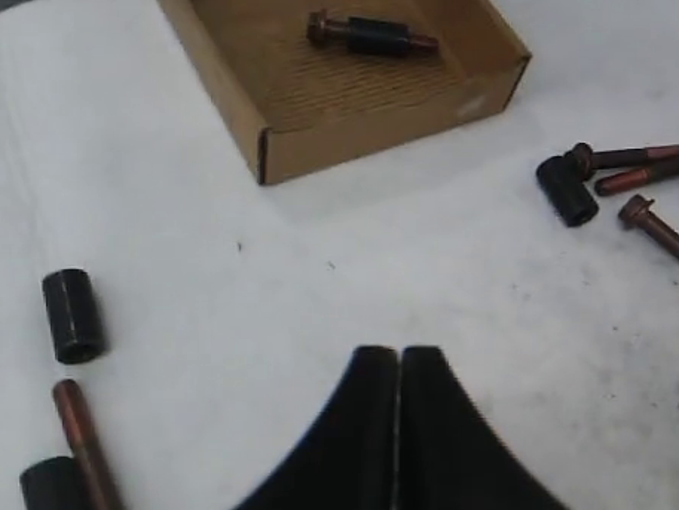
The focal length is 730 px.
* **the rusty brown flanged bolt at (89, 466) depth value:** 27 centimeters
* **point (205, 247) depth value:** 33 centimeters
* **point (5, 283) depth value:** 31 centimeters
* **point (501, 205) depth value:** 37 centimeters
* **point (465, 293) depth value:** 34 centimeters
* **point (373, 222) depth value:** 35 centimeters
